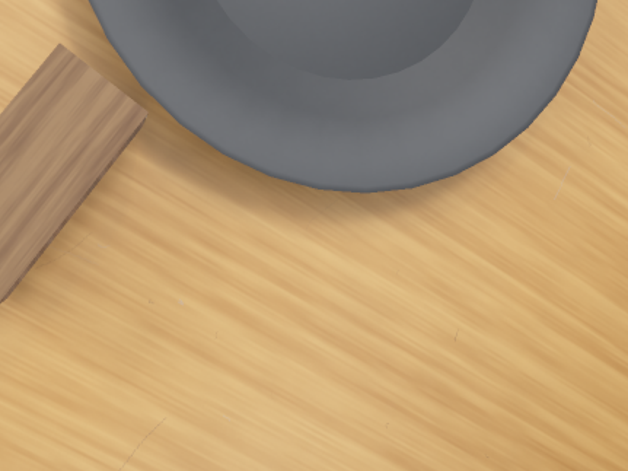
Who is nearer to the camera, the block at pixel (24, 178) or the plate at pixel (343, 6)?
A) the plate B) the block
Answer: B
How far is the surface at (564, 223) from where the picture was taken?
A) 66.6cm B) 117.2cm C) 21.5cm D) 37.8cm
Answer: D
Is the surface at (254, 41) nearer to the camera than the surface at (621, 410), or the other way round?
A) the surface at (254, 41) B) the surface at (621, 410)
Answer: A
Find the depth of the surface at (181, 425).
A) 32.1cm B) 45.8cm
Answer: A
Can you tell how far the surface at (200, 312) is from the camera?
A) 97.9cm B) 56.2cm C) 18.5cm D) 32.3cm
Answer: D
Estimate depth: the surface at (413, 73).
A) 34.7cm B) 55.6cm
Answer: A
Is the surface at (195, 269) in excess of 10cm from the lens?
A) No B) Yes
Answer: B
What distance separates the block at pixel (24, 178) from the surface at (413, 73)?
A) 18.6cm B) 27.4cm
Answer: A
